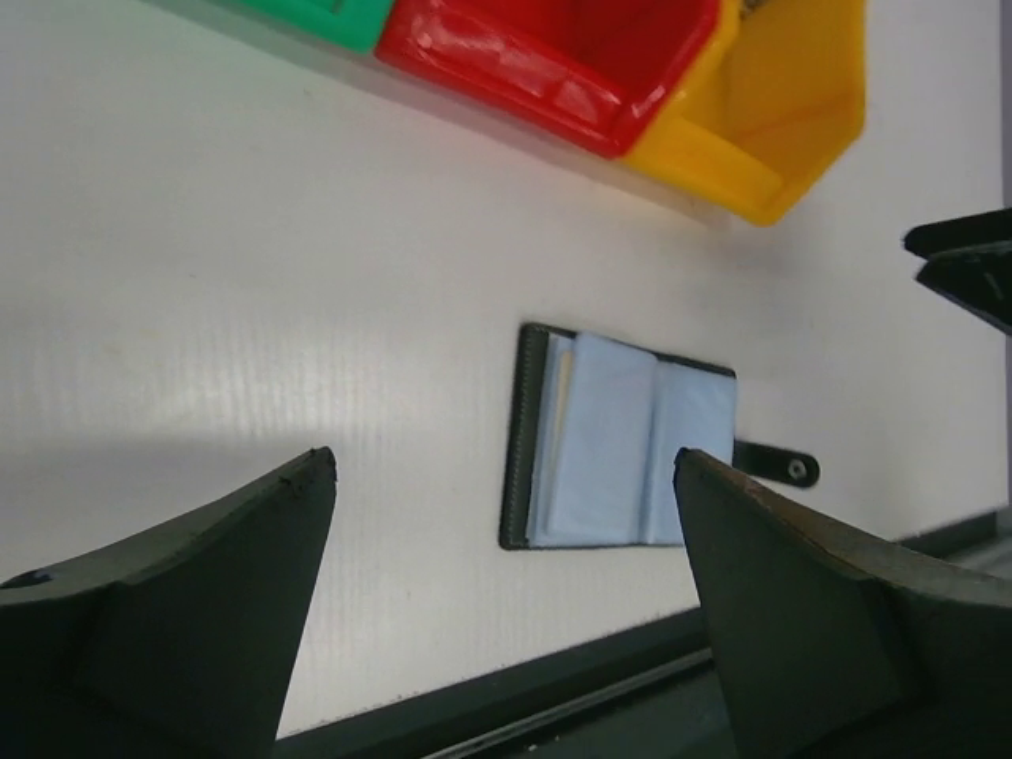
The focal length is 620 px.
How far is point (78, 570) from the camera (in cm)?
7.7
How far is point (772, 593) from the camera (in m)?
0.092
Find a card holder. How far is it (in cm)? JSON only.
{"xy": [606, 410], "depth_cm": 29.3}
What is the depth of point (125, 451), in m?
0.191
